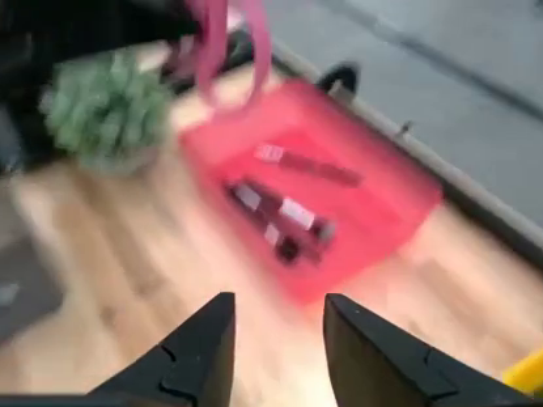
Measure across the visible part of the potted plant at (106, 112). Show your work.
Actual span ≈ 12.5 cm
Edges: (74, 154), (140, 70)
Span in pixels = √((140 − 74)² + (154 − 70)²) = 107 px
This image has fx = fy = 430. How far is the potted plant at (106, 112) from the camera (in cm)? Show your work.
Distance from the camera = focal length × actual span ÷ span in pixels = 430 × 12.5 ÷ 107 = 50.2 cm
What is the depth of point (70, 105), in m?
0.48
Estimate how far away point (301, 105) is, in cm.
57.7
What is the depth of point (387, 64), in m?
2.15
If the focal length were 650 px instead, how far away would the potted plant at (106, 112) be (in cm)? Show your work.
Distance from the camera = focal length × actual span ÷ span in pixels = 650 × 12.5 ÷ 107 = 75.9 cm
